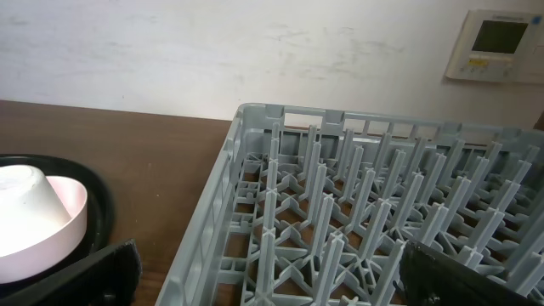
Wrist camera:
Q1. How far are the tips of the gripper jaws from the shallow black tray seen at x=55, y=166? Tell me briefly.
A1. 43.2 cm in a straight line.

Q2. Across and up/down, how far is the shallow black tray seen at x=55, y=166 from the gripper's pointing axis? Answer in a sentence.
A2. The gripper should go 31.2 cm to the left and 11.2 cm down.

